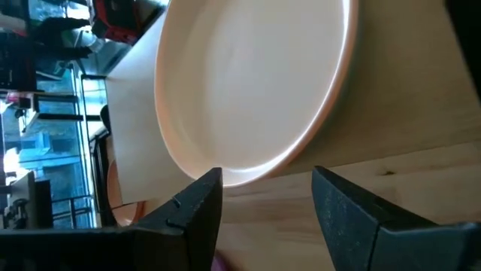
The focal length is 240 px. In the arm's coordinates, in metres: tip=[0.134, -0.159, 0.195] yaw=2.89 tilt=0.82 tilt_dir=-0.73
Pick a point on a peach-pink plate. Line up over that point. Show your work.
Peach-pink plate: at (254, 55)
Spot straight below the gripper: (327, 164)
Gap right in the image ≈ -0.058 m
Gap up in the image ≈ 0.079 m
Image right, in the arm's axes = (cos(yaw), sin(yaw)) = (cos(2.89), sin(2.89)) = (-0.969, 0.249)
Image up, in the arm's axes = (-sin(yaw), cos(yaw)) = (-0.249, -0.969)
Move = gap right * image right + gap up * image up = -0.058 * (-0.969, 0.249) + 0.079 * (-0.249, -0.969) = (0.037, -0.091) m
Target = tip + move = (0.134, -0.159) + (0.037, -0.091) = (0.171, -0.250) m
Distance to move = sqrt(0.037^2 + (-0.091)^2) = 0.098 m
Already lined up (within 0.02 m)? 0.098 >= 0.02, so no
